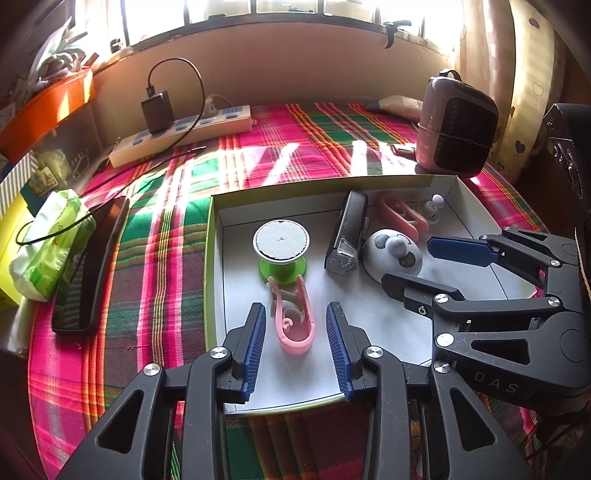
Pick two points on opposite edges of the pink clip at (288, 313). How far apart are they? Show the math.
Actual size ≈ 2.1 cm
Edge pixels: (274, 317), (311, 309)
Size in pixels = √((311 - 274)² + (317 - 309)²) = 38 px
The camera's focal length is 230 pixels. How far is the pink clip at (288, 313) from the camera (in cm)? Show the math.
Distance = focal length × actual size / size in pixels = 230 × 2.1 / 38 = 12.7 cm
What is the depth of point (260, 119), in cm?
34.4
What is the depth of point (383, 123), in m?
0.354
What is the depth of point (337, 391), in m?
0.110
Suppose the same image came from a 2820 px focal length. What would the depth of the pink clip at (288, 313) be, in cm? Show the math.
Distance = focal length × actual size / size in pixels = 2820 × 2.1 / 38 = 155.8 cm
